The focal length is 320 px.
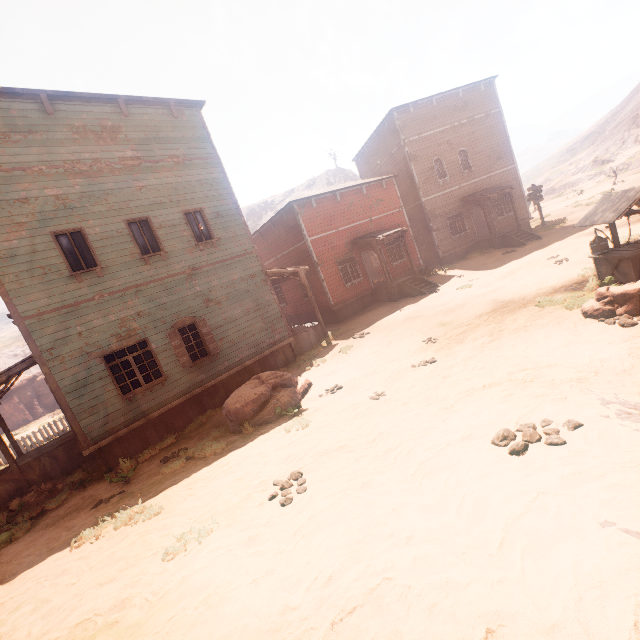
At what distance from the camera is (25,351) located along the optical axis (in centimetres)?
5459

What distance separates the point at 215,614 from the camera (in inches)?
104

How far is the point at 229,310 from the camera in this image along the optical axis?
1252 centimetres

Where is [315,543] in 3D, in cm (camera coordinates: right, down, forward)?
(-4, 212, 304)

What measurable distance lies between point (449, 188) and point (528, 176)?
6573 centimetres

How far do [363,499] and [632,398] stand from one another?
13.5 feet

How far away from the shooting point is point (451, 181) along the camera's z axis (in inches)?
878

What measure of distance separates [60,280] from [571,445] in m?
12.0

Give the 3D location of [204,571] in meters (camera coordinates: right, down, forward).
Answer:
(-1.19, 2.58, 3.28)

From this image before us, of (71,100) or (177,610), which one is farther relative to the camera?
(71,100)

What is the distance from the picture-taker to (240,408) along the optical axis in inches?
336

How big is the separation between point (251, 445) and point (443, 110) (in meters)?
24.6

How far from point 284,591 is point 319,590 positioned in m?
0.33

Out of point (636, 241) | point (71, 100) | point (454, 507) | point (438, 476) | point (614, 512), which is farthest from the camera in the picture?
point (71, 100)

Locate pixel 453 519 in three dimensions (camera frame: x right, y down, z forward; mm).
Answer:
(1107, 1655, 2654)

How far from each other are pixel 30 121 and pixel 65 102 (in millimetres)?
1257

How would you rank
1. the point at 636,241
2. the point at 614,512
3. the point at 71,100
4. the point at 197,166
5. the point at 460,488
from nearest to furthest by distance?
the point at 614,512
the point at 460,488
the point at 636,241
the point at 71,100
the point at 197,166

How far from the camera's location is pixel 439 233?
73.6 ft

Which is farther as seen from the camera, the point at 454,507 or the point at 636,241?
the point at 636,241

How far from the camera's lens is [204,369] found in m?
11.6

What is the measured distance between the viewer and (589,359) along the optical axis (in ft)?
19.1

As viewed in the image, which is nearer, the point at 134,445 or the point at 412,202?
the point at 134,445

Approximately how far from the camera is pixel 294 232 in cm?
1805
